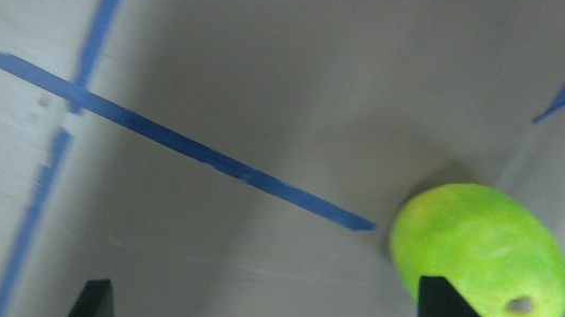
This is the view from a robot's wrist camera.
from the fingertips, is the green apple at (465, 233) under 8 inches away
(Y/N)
Y.
